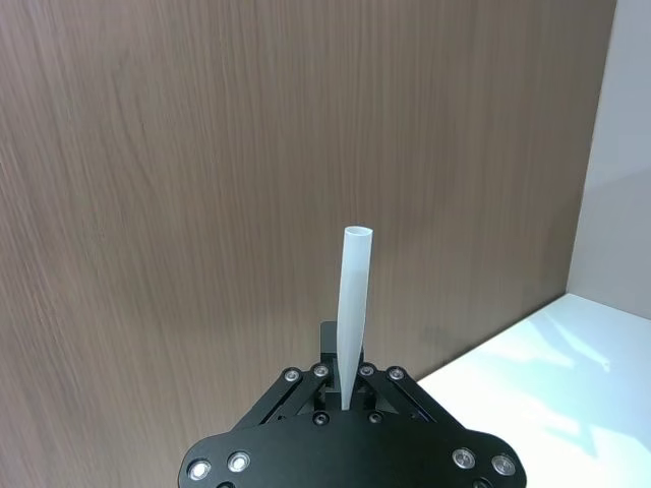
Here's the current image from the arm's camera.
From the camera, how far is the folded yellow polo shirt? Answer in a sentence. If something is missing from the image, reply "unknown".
unknown
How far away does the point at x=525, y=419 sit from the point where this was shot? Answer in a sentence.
It's 46.1 centimeters away.
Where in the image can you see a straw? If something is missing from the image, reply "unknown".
x=357, y=305
